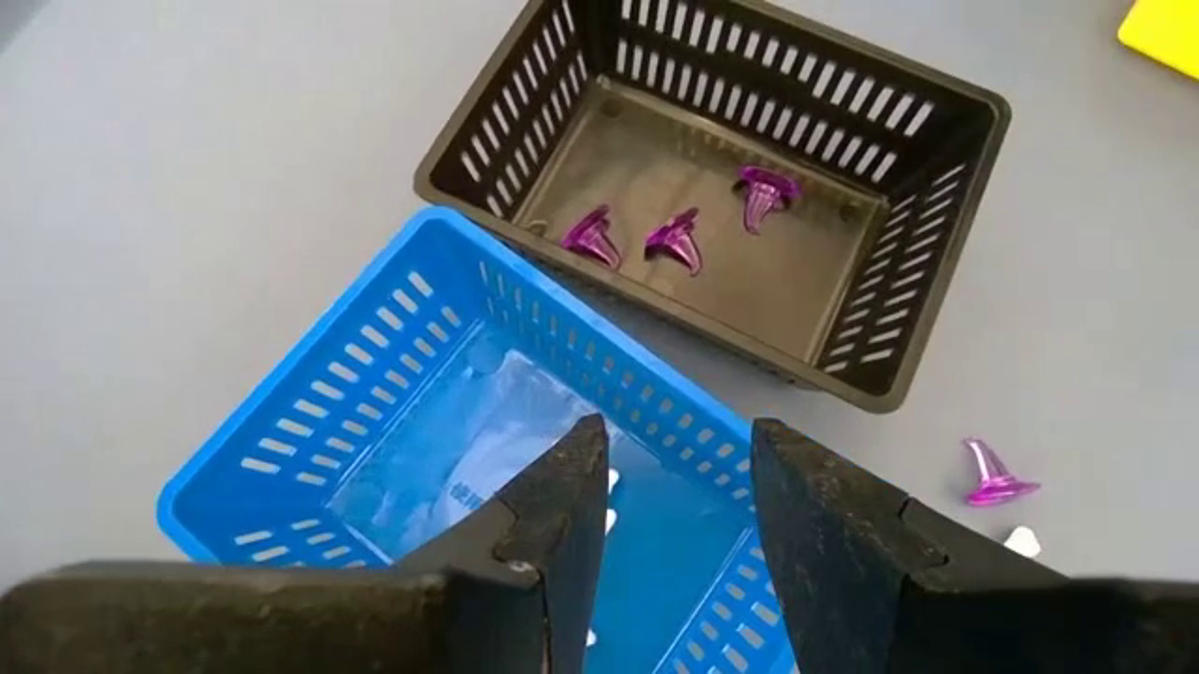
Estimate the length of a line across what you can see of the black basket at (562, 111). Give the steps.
Real size ≈ 15.6 cm
Opposite edges: (482, 73), (957, 262)
Size in the image = √((957 - 482)² + (262 - 73)²) = 511 px
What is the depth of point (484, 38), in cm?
26.1
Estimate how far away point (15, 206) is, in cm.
24.1
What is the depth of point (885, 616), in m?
0.06
